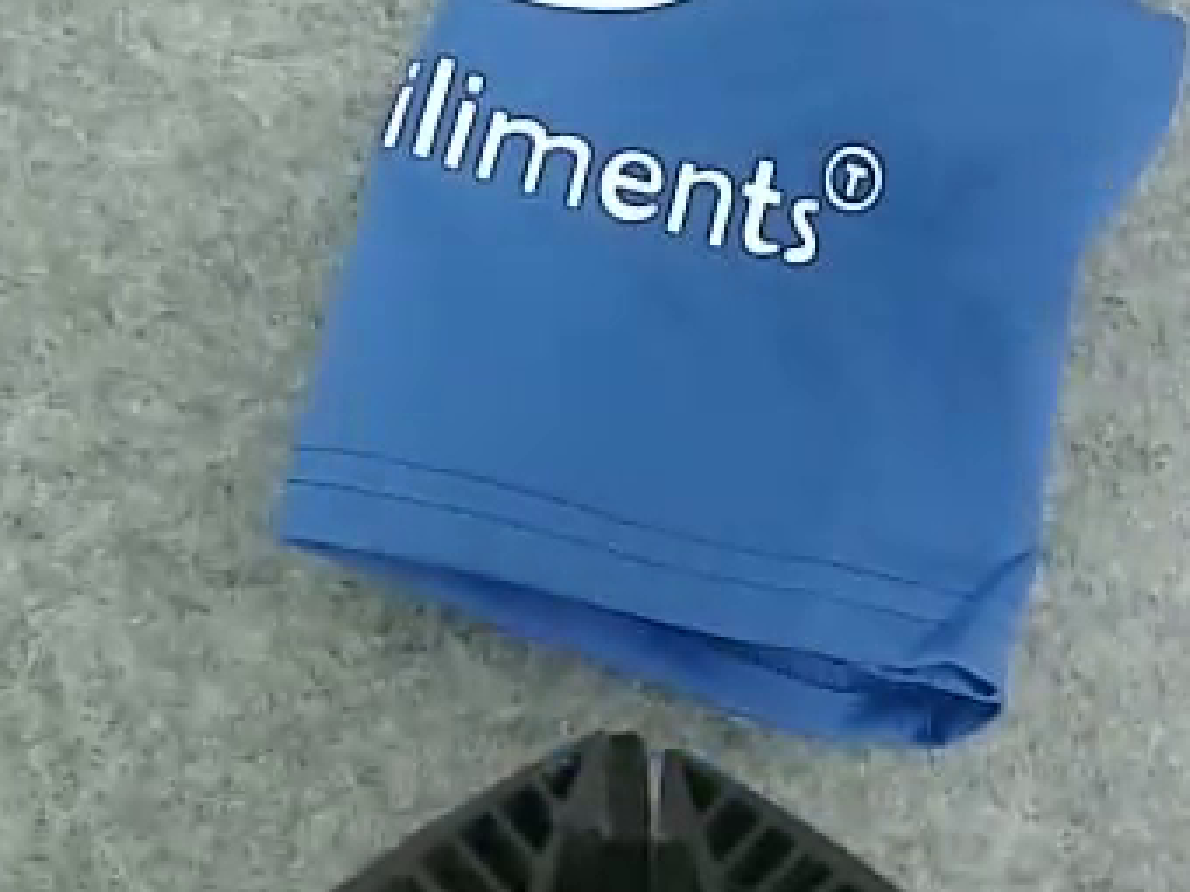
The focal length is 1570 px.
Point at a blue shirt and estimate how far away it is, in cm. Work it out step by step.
Location: (722, 386)
Edge pixels: (384, 130), (1059, 384)
Span in the image = sqrt((1059 - 384)^2 + (384 - 130)^2) = 721 px
True span ≈ 13.2 cm
Distance = focal length * true span / span in the image = 1570 * 13.2 / 721 = 28.7 cm
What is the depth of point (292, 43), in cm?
29.4
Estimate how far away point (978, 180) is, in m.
0.299
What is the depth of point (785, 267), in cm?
28.8
